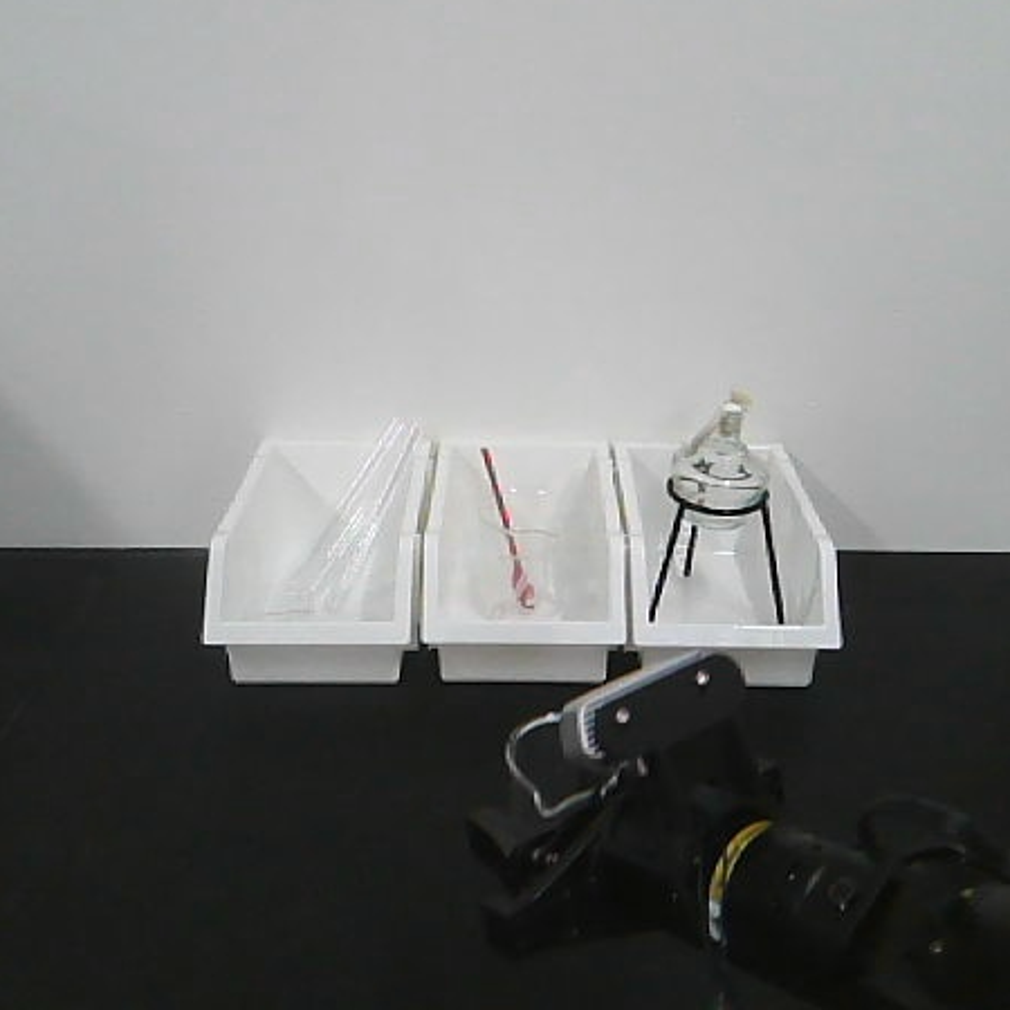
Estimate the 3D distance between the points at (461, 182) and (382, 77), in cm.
10.3
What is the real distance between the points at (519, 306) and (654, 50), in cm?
23.4
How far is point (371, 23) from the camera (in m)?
0.868
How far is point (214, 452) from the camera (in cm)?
101.2
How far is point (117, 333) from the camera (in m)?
0.971
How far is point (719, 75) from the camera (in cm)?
88.1
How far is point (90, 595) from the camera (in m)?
0.994
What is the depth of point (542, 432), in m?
1.008
